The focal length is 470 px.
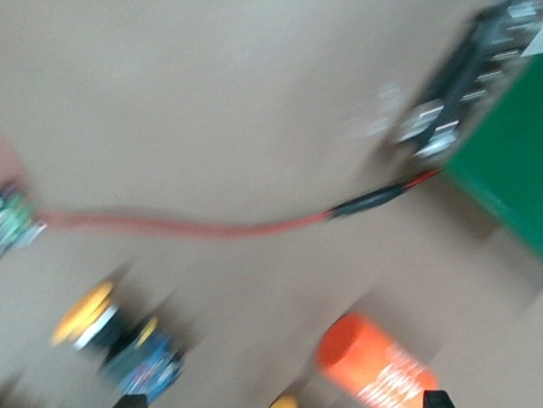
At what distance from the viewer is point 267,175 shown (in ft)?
1.055

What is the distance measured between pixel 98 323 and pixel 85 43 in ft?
0.564

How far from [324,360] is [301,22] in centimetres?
23.0

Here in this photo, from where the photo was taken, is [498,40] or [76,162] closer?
[498,40]

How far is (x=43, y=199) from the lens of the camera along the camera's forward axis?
1.016ft

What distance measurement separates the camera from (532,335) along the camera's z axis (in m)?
0.366

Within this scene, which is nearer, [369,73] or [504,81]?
[504,81]

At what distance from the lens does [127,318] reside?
321 mm

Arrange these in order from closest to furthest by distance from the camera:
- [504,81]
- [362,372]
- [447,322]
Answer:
[504,81], [362,372], [447,322]

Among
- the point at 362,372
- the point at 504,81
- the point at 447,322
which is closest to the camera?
the point at 504,81

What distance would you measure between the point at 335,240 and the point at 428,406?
20.4 cm

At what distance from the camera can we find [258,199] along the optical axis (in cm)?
32.4

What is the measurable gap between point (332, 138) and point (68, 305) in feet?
0.695

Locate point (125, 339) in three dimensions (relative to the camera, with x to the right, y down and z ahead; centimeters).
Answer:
(-9.4, 8.8, 30.7)

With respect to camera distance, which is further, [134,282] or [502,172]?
[134,282]

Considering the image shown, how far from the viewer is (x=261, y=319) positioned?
340 millimetres

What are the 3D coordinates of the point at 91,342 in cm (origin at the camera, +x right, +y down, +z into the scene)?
(-11.3, 8.8, 30.2)

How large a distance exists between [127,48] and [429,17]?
19.9 centimetres

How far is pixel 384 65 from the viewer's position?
0.316m

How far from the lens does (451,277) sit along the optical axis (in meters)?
0.349

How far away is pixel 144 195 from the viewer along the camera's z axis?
1.035ft

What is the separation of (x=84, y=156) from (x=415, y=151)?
20.6 cm

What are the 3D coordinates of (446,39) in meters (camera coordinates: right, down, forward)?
(0.122, -0.115, 0.317)
